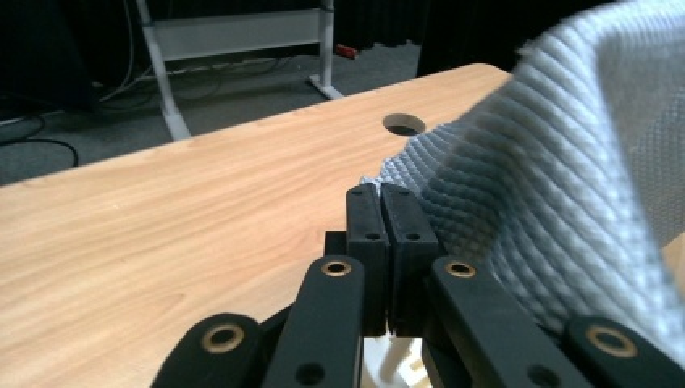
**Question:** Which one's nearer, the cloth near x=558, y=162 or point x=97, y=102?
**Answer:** cloth near x=558, y=162

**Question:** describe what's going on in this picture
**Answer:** a gripper is pinching a textured grey-blue cloth above a light wooden table with a round hole in it, with a metal-legged frame and some cables on the floor behind.

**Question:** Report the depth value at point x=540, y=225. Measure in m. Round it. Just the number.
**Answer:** 0.08

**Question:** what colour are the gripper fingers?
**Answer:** black

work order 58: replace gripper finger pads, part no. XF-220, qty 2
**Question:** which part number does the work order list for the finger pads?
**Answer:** the part number listed is XF-220.

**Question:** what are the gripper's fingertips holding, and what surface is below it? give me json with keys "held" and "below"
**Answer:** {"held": "textured cloth", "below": "wooden table"}

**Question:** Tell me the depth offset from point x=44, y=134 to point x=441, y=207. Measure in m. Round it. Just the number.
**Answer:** -1.24

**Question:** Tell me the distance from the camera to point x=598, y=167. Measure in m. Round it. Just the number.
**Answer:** 0.07

